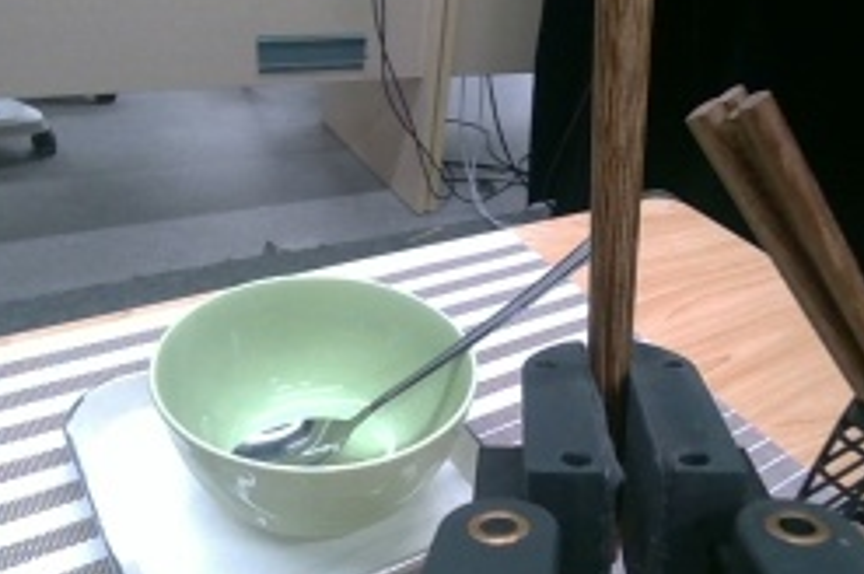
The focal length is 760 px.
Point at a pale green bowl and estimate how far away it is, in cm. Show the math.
Position in the image: (295, 344)
Opposite edges: (191, 464), (450, 325)
Apparent span = √((450 - 191)² + (464 - 325)²) = 294 px
Real span ≈ 12.0 cm
Distance from the camera = focal length × real span / apparent span = 760 × 12.0 / 294 = 31.0 cm
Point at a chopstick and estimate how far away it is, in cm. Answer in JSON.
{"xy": [739, 127], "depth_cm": 17.7}
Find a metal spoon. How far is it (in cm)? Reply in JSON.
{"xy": [306, 442], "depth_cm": 31.3}
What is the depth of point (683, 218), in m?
0.609
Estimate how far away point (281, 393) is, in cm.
34.1
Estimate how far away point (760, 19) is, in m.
1.243
